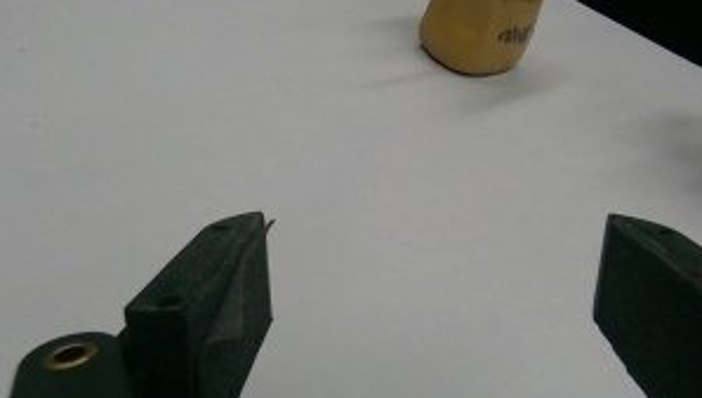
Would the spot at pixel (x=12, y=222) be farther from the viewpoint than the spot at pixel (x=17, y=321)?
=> Yep
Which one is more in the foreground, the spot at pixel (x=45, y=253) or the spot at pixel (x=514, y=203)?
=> The spot at pixel (x=45, y=253)
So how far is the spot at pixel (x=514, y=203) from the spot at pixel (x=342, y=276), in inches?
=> 4.5 inches
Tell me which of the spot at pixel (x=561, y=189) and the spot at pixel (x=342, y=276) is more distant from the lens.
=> The spot at pixel (x=561, y=189)
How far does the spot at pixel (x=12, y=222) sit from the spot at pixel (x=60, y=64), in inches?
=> 4.8 inches
